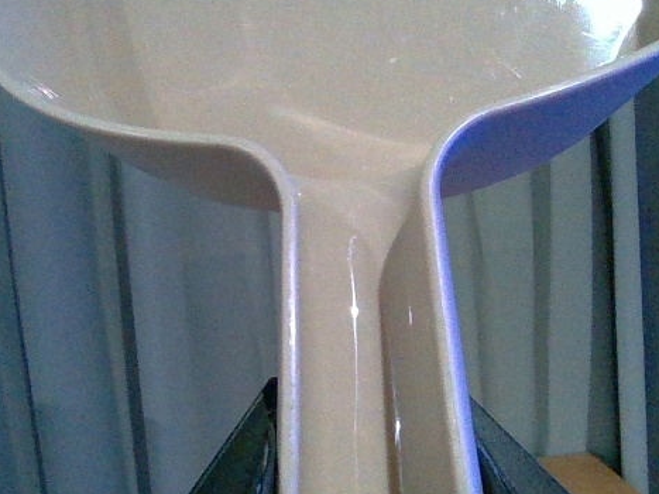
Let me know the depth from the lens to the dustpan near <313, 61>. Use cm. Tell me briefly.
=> Roughly 18.7 cm.
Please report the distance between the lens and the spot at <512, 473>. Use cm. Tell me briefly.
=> 7.4 cm.
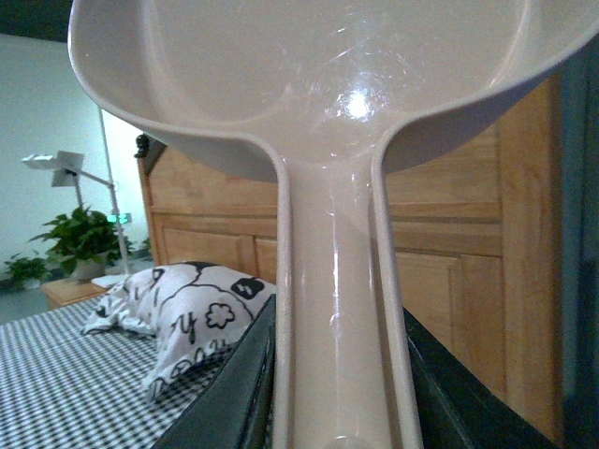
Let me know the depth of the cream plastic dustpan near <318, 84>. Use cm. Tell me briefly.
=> Roughly 17.3 cm.
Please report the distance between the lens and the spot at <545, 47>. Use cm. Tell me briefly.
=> 14.3 cm.
